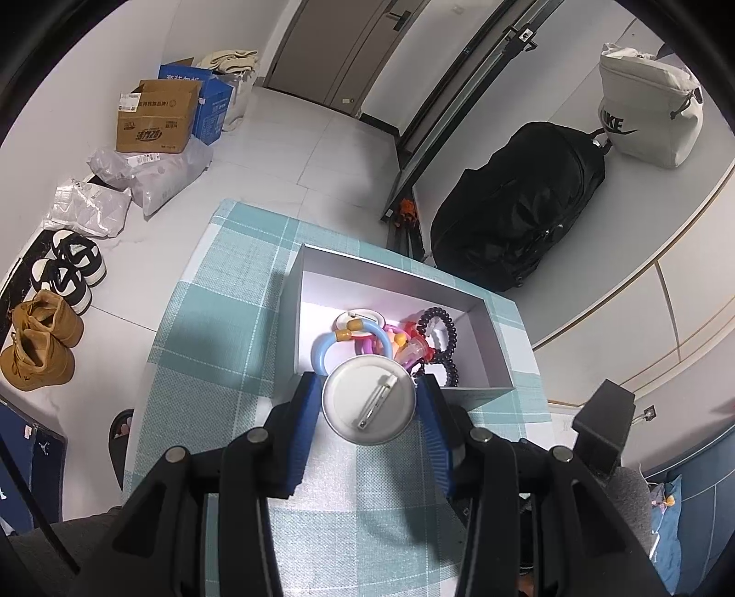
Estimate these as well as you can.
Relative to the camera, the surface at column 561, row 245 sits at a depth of 48.6 cm.
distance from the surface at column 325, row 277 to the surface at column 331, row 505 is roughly 16.6 cm
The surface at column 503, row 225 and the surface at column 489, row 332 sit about 33.1 cm from each other.
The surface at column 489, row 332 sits 24.6 cm from the camera.
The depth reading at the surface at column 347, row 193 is 118.4 cm.
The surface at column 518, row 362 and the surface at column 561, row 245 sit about 33.1 cm from each other.
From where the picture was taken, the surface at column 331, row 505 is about 15.4 cm away.
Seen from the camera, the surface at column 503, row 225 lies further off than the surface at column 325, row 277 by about 26.2 cm.
